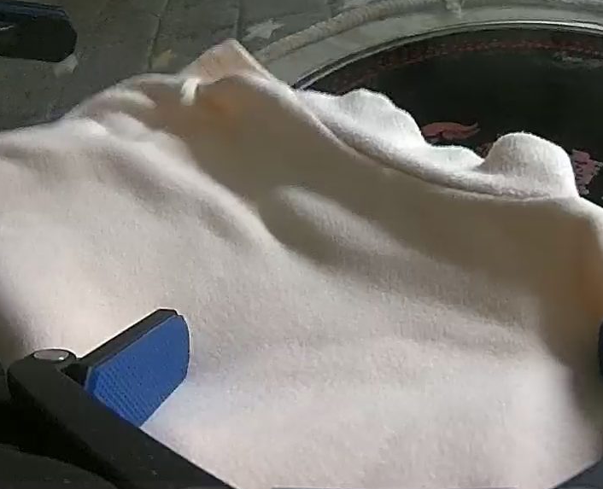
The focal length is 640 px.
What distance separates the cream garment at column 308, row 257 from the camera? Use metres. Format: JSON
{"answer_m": 0.188}

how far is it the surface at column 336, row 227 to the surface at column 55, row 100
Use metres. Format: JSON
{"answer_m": 0.242}

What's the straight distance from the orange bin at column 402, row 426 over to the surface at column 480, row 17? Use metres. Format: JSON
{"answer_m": null}

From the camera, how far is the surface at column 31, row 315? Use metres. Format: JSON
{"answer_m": 0.156}

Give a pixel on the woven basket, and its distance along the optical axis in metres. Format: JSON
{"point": null, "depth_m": null}

